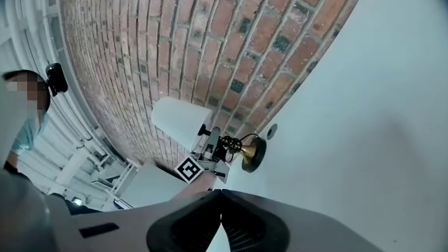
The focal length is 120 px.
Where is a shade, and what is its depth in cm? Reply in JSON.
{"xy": [180, 119], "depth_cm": 33.5}
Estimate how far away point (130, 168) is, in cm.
159.2
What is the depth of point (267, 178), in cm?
29.2
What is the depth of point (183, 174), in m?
0.319
